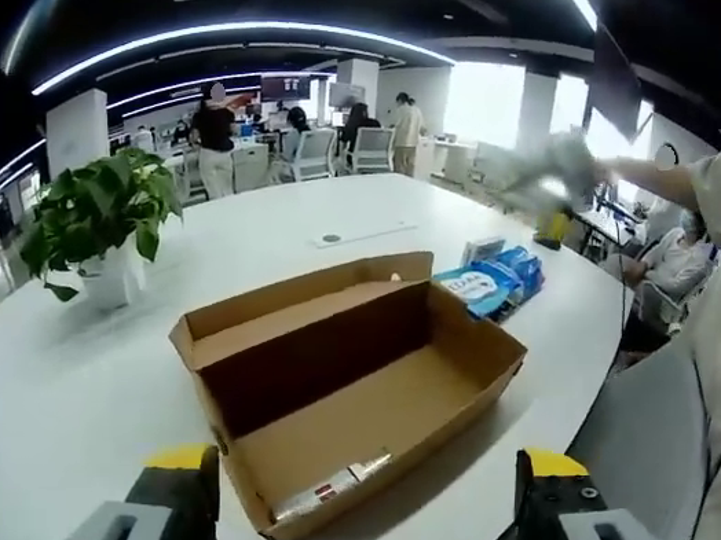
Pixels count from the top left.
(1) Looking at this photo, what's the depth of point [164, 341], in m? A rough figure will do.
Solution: 0.36
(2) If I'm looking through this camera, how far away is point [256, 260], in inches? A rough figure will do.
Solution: 23
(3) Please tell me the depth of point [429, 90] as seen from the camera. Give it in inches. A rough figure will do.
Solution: 188
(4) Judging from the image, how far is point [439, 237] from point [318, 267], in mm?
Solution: 333
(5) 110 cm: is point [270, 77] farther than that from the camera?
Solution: Yes
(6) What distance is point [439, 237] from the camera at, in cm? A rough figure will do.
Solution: 72
